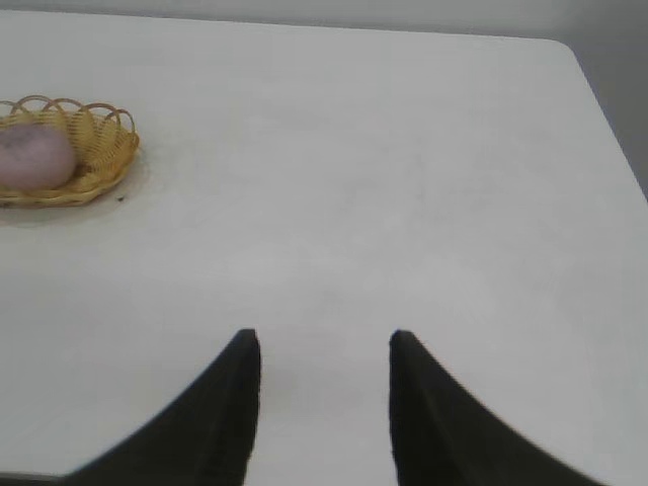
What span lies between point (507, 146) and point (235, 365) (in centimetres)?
46.7

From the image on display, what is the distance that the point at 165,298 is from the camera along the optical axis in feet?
1.236

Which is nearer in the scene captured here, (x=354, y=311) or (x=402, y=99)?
(x=354, y=311)

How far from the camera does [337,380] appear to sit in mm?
341

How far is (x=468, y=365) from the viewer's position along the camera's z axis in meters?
0.353

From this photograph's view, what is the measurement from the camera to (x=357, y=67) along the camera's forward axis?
0.593 m

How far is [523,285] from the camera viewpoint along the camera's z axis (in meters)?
0.400

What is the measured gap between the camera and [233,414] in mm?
91

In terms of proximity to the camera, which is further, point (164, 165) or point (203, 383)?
point (164, 165)

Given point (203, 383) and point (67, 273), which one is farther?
point (67, 273)

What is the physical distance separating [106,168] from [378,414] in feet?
1.004

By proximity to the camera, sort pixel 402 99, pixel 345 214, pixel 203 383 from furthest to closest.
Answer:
pixel 402 99 → pixel 345 214 → pixel 203 383

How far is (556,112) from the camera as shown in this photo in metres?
0.556

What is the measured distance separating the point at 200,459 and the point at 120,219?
1.271 feet

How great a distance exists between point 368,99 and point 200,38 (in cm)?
21.6

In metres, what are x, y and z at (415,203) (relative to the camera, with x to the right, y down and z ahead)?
(0.077, -0.026, 0.454)

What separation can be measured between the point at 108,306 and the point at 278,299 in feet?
0.393

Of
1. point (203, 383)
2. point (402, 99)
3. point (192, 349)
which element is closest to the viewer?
point (203, 383)

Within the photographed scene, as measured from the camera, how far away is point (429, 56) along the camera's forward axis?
61.6 cm

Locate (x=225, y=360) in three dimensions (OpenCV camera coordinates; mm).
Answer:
(-20, 26, 103)

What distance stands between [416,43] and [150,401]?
1.657 ft

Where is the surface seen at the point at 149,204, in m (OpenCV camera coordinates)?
(-0.150, -0.024, 0.438)

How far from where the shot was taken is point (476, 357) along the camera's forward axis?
1.170ft
